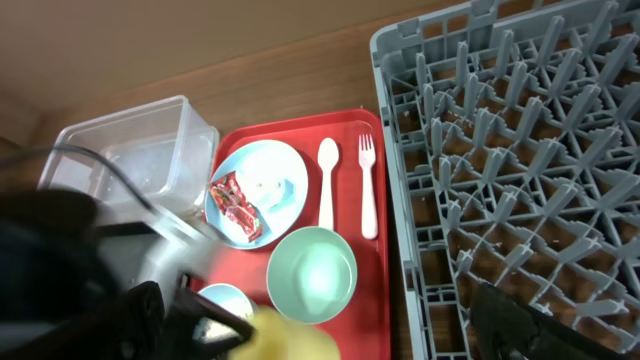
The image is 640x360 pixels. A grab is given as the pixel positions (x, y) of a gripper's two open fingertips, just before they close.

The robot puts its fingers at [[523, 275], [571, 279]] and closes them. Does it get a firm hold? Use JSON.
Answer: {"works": false, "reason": "misses"}

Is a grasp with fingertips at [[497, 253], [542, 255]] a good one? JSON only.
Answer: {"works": true}

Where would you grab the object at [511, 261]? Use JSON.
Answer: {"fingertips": [[514, 278], [525, 231]]}

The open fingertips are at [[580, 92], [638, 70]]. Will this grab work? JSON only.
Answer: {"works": false, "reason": "finger_hits_object"}

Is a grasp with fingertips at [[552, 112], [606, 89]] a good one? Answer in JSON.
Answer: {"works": true}

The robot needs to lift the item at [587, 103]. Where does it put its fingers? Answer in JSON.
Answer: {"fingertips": [[568, 94], [592, 118]]}

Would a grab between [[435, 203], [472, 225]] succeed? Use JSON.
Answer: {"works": true}

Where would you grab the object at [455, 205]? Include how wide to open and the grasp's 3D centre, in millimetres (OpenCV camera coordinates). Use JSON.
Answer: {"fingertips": [[439, 224], [471, 208]], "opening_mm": 38, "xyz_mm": [153, 42, 358]}

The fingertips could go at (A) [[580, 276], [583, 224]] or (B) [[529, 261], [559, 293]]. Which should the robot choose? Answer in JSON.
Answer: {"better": "A", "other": "misses"}

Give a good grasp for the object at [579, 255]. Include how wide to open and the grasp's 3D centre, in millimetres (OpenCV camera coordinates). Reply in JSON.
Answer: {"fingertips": [[560, 236], [593, 267]], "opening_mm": 36, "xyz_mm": [255, 71, 314]}

